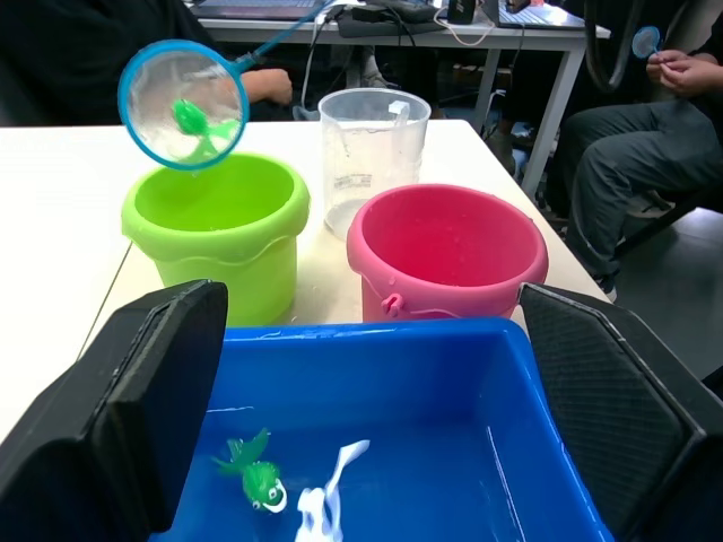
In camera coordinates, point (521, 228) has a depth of 26.2 centimeters.
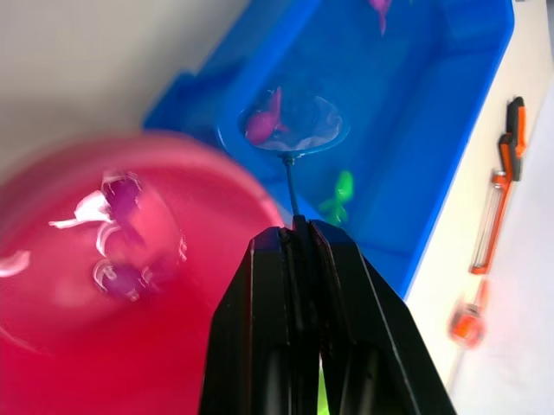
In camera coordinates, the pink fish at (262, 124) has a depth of 18.8 centimeters.
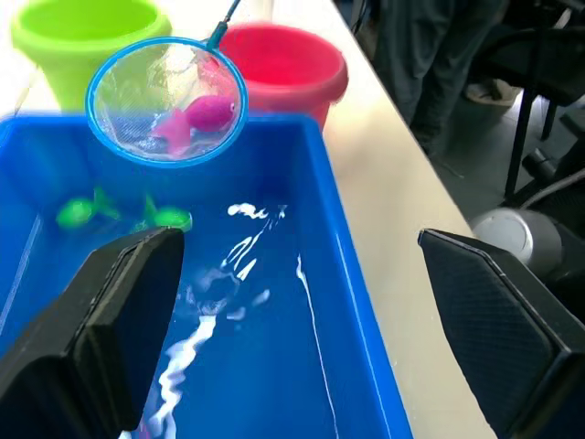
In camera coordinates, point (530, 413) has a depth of 6.0 centimeters.
